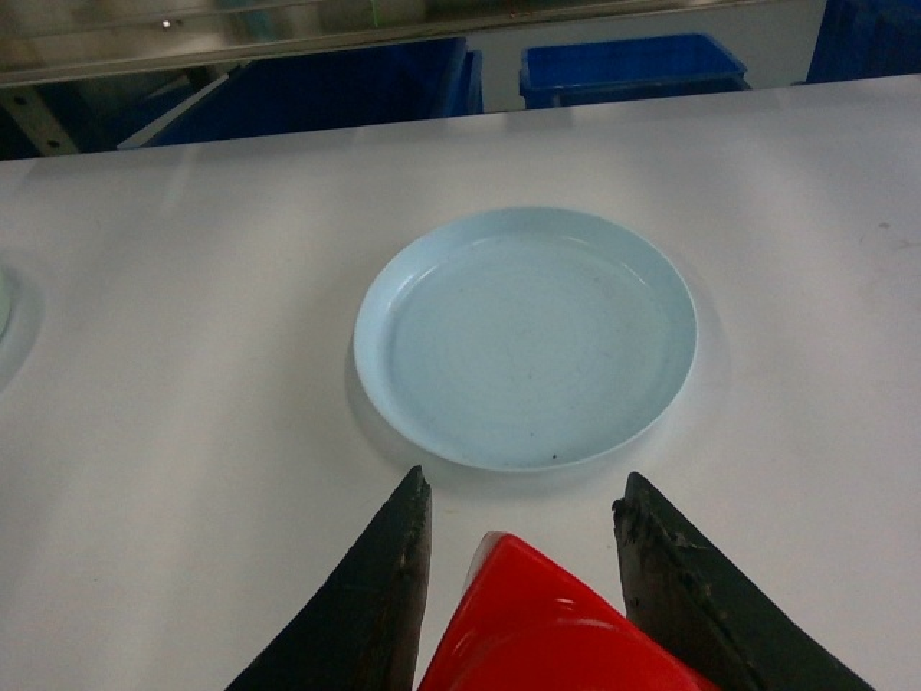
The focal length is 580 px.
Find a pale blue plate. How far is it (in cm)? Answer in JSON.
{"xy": [527, 337], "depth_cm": 33.3}
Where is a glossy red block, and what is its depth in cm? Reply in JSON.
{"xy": [541, 632], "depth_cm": 6.6}
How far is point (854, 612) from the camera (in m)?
0.23
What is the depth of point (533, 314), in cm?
34.3
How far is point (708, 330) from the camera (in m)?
0.33
